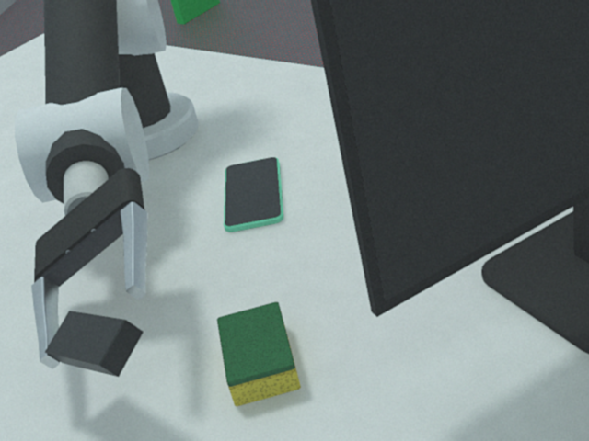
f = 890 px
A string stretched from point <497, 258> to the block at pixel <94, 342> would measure 38.5cm.
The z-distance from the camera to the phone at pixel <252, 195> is 104.3cm.
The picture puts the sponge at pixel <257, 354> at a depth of 77.7cm.
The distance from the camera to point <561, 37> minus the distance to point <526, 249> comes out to -19.7cm.
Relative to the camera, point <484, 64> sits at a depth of 63.1cm.
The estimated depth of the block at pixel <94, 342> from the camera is 73.5cm.
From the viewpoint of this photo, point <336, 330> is 83.0cm away.
